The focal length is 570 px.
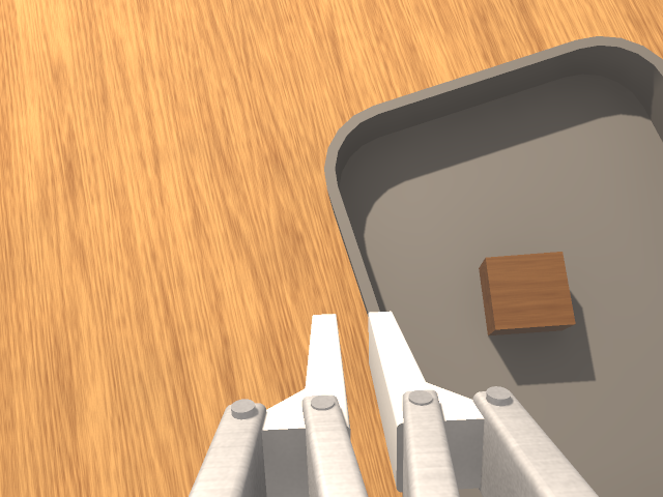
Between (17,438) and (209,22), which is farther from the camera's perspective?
(209,22)

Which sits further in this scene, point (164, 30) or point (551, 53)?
point (164, 30)

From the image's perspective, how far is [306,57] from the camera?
1.103 ft

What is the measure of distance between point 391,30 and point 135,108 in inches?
6.20

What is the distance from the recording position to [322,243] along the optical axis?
30.3 centimetres

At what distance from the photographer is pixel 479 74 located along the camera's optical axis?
291 millimetres

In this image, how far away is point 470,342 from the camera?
0.916 ft

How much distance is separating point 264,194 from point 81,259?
4.20 inches

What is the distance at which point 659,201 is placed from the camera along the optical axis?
290 mm

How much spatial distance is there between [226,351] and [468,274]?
0.13m

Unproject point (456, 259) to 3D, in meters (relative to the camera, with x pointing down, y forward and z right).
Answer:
(0.006, 0.291, 0.064)

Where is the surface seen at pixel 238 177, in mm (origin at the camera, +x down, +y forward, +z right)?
(-40, 319, -52)

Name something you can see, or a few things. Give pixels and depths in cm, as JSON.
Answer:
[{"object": "block", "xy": [526, 293], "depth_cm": 26.3}, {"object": "tray", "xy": [525, 192], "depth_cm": 29.8}]

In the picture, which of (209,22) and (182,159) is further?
(209,22)

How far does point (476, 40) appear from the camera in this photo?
32.9cm

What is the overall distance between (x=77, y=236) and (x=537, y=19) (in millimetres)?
289

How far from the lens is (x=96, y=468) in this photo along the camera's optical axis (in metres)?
0.28

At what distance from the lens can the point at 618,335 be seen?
0.898ft
